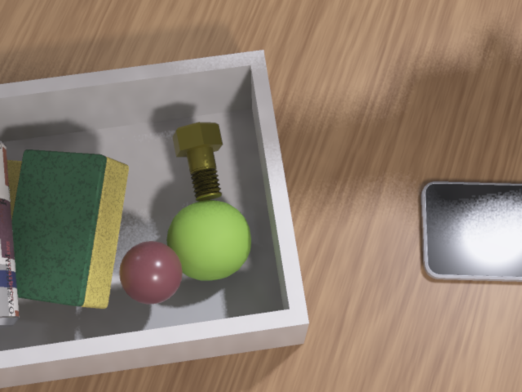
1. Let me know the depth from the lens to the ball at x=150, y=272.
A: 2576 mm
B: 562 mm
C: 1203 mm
B
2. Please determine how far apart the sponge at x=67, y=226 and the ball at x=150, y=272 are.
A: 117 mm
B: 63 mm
B
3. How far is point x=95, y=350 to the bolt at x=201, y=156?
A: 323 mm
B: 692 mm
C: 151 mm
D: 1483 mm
C
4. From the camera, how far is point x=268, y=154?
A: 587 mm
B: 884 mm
A
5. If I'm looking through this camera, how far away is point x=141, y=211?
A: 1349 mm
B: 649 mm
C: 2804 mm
B
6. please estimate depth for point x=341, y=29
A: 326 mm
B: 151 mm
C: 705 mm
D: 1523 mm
C
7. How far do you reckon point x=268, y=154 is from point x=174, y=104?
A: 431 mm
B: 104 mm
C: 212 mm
B
